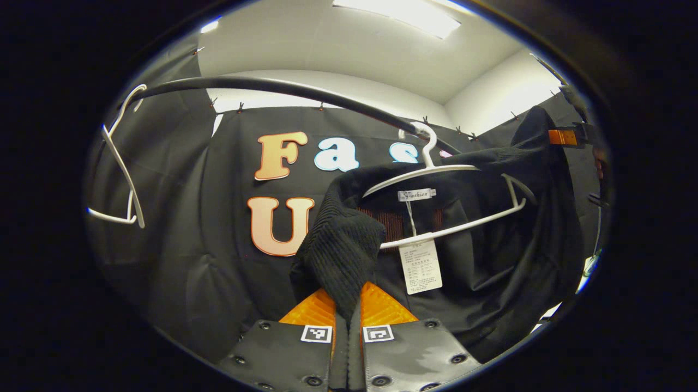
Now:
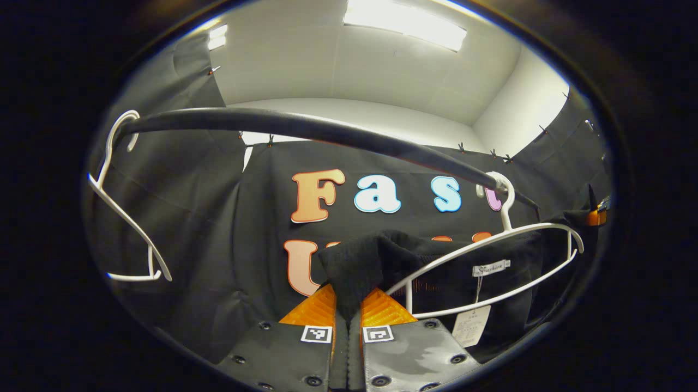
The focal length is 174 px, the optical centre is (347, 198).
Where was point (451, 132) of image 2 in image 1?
[422, 107]
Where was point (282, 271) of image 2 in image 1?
[246, 230]
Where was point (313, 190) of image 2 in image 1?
[276, 150]
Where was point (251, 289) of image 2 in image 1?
[218, 250]
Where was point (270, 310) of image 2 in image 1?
[237, 273]
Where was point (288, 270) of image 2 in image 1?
[252, 228]
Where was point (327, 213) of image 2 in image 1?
[288, 170]
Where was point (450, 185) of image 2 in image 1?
[409, 152]
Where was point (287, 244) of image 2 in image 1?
[250, 201]
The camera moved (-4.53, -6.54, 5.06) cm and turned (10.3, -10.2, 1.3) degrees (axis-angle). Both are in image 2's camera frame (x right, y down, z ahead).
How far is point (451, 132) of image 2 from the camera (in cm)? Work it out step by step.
Same point in image 1: (422, 107)
Lens distortion: too large to triangulate
Depth by eye ≈ 151.7 cm
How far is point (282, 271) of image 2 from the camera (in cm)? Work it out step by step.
Same point in image 1: (246, 230)
Lens distortion: too large to triangulate
Depth by eye ≈ 68.2 cm
